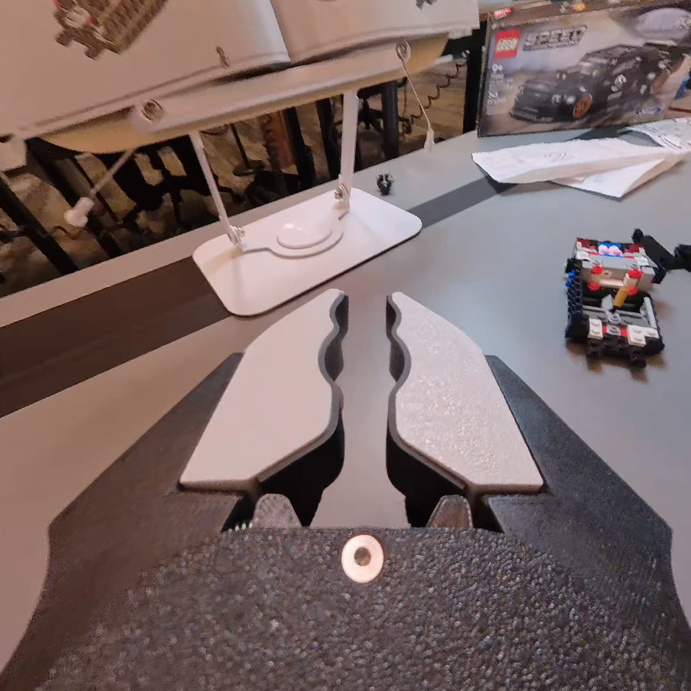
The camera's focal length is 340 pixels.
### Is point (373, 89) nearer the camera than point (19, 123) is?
No

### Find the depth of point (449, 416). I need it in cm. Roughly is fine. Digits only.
8

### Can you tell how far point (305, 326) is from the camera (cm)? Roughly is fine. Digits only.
11

